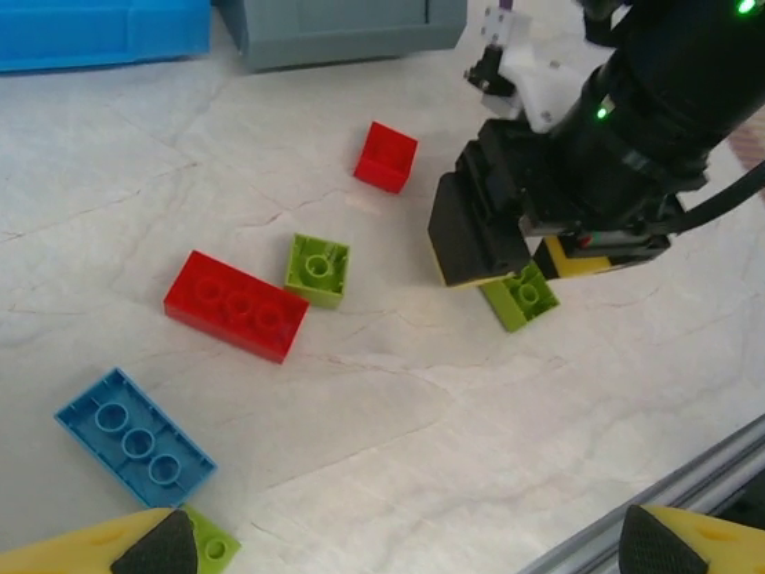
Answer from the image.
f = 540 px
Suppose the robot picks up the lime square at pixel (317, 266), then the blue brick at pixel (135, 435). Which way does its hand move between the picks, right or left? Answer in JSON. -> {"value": "left"}
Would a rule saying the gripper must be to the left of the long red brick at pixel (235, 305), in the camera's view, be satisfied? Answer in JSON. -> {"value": "no"}
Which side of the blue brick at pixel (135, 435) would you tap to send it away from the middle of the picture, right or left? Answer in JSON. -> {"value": "right"}
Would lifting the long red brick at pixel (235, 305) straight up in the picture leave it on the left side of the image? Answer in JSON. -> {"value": "yes"}
